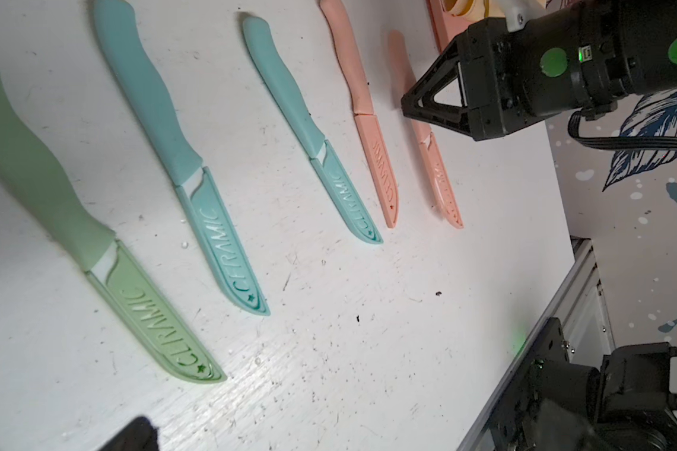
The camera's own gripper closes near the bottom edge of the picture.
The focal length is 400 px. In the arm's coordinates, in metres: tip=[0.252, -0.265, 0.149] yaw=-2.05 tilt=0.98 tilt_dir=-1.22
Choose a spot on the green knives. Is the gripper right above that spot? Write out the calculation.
Green knives: at (41, 201)
Spot straight below the gripper: (147, 358)
Offset right in the image ≈ -0.049 m
Offset up in the image ≈ 0.064 m
Image right, in the arm's axes = (cos(yaw), sin(yaw)) = (cos(-2.05), sin(-2.05)) = (-0.461, -0.887)
Image up, in the arm's axes = (-sin(yaw), cos(yaw)) = (0.887, -0.461)
Move = offset right * image right + offset up * image up = -0.049 * (-0.461, -0.887) + 0.064 * (0.887, -0.461) = (0.079, 0.014) m
Goal = tip + move = (0.252, -0.265) + (0.079, 0.014) = (0.331, -0.251) m
Length of the move = sqrt(0.079^2 + 0.014^2) = 0.080 m
Lined up (within 0.02 m)? 0.080 >= 0.02, so no
